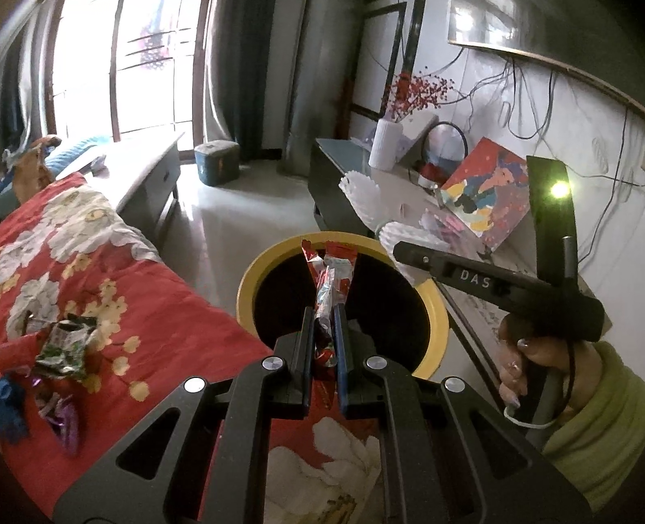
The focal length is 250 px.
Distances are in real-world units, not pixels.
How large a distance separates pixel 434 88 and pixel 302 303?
0.827m

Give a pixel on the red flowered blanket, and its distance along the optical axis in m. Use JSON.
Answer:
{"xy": [171, 323], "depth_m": 0.172}

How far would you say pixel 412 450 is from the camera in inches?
1.69

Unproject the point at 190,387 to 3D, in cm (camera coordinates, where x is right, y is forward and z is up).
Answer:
(-4.1, 6.3, -3.9)

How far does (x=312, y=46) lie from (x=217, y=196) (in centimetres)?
114.2

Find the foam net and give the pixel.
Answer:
(362,197)

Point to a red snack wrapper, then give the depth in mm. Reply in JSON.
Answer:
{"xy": [332, 278], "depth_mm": 148}

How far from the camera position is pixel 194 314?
186 millimetres

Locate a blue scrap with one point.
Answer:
(10, 404)

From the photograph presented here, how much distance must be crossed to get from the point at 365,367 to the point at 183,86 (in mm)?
2324

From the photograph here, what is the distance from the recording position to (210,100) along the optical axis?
138.2cm

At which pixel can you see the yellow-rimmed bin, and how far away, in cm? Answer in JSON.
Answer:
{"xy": [246, 282], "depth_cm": 29.9}

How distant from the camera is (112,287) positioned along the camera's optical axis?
0.177 meters

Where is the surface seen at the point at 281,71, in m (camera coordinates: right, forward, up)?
(-0.299, 1.436, 1.394)

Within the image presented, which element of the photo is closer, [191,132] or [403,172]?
[403,172]

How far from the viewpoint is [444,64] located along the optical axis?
2.329 feet

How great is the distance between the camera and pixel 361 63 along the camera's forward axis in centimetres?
130.0

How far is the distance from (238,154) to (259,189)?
30.5 centimetres

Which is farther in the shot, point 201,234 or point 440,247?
point 201,234

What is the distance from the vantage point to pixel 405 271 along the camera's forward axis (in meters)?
0.216

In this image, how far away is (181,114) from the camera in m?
1.623

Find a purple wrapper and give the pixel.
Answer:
(67, 420)

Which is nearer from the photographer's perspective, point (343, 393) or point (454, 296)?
point (343, 393)
